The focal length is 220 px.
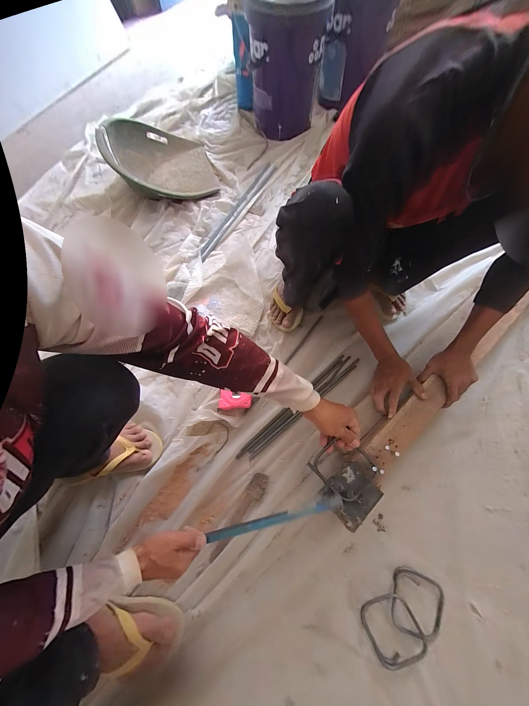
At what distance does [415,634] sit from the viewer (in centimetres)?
42.9

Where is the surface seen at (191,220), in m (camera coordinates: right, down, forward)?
(-0.288, -0.524, 0.891)

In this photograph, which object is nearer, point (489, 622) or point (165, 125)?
point (489, 622)

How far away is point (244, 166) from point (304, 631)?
4.701 ft

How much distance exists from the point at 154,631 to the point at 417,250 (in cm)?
95.8

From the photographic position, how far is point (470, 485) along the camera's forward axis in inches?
20.53

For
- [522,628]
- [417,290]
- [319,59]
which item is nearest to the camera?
[522,628]

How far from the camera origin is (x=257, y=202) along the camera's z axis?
0.899 metres

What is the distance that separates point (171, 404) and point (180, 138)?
3.966 feet

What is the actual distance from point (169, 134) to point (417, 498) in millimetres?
1661

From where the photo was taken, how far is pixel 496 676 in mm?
411

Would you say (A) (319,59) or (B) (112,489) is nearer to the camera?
(B) (112,489)

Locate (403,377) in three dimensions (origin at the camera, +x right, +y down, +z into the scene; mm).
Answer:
(324, 58, 525)

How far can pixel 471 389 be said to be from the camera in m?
0.573

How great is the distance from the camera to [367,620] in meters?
0.443

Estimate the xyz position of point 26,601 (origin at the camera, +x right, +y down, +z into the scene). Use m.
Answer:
(-0.299, 0.312, 0.282)

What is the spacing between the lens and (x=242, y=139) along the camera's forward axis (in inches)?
40.16

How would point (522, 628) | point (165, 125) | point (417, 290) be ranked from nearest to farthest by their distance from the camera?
point (522, 628)
point (417, 290)
point (165, 125)

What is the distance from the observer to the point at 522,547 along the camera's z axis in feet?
1.546

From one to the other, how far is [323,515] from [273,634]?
0.731ft

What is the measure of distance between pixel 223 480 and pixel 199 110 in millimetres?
1705

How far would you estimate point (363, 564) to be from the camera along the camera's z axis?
1.551 feet
